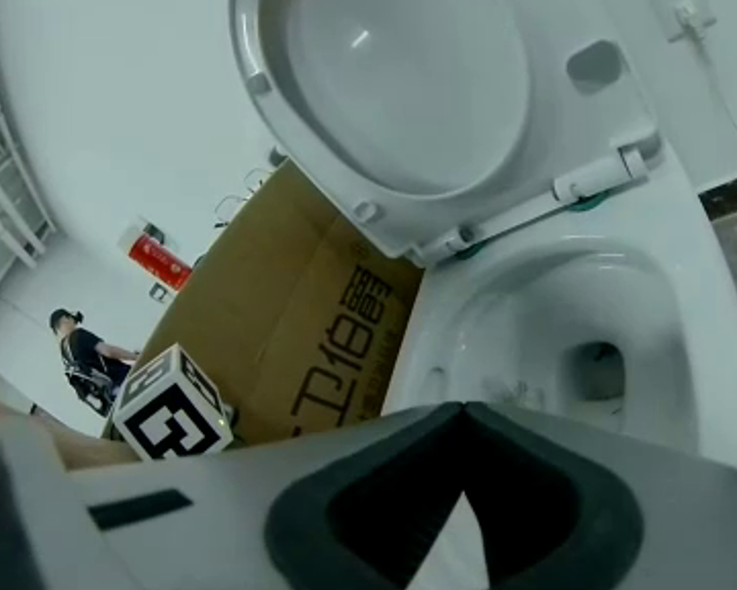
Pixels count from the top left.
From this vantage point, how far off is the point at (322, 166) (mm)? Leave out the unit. 360
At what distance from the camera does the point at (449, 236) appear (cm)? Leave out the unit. 35.8
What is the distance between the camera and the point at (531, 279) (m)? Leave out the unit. 0.337
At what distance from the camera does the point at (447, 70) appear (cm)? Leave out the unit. 21.6
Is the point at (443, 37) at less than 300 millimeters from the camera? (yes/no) Yes.
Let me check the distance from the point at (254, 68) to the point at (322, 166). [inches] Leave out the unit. 5.4
